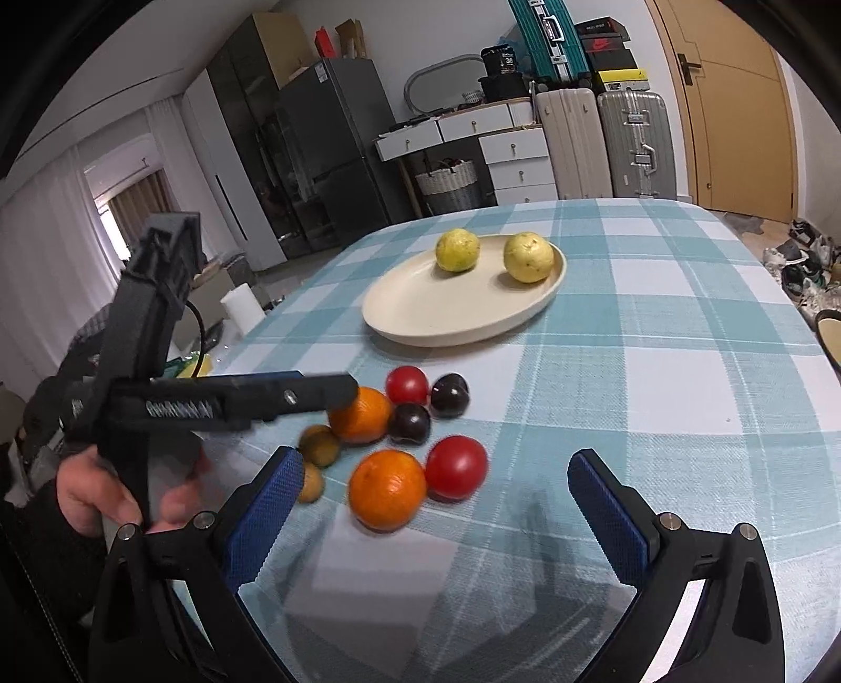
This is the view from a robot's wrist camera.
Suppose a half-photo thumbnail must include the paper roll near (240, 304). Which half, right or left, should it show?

left

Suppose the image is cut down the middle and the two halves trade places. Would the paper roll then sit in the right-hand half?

yes

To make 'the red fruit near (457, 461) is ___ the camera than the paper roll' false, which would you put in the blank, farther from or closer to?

farther from

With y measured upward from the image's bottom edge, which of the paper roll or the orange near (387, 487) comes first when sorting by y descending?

the paper roll

